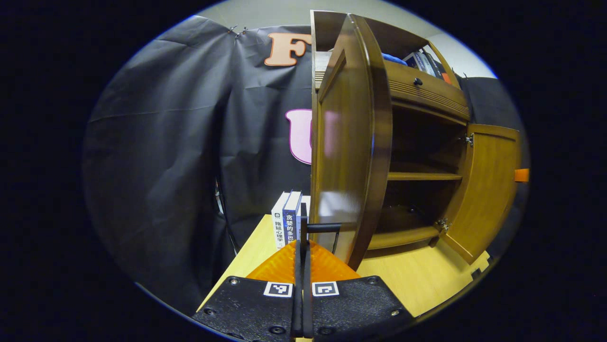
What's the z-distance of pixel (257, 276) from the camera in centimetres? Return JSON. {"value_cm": 7}
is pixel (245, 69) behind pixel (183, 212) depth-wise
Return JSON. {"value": true}
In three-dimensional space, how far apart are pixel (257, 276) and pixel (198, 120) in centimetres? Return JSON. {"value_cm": 53}
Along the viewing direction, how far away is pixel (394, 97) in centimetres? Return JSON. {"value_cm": 27}
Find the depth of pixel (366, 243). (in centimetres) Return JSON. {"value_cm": 10}
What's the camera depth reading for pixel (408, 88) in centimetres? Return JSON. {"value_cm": 25}
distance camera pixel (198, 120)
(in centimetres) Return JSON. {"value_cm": 39}
